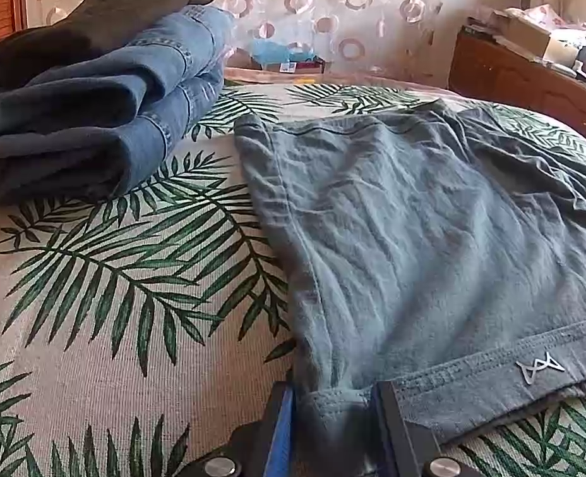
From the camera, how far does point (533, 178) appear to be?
0.248m

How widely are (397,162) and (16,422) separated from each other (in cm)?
24.9

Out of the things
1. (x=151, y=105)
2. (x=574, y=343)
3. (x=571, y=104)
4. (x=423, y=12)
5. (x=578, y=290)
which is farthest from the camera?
(x=423, y=12)

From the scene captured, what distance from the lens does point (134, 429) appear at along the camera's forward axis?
10.9cm

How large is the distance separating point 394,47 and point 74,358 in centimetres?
216.5

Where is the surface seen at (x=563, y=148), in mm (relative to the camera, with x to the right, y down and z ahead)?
(300, -116, 359)

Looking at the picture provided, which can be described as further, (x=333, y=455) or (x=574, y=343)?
(x=574, y=343)

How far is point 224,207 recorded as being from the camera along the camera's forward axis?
207 mm

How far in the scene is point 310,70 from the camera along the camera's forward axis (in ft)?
5.612

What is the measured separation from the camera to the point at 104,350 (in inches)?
5.24

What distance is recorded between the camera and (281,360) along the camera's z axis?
0.439 ft

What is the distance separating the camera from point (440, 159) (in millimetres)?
259

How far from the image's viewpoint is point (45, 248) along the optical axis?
181 millimetres

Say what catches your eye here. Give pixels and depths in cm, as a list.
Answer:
- pants (443, 253): 17.7 cm
- bed (103, 331): 14.0 cm

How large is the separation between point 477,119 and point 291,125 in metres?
0.182

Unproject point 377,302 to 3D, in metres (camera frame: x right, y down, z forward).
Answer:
(0.033, 0.025, 0.148)

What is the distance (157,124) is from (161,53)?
4.4 centimetres

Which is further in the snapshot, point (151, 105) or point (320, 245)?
point (151, 105)
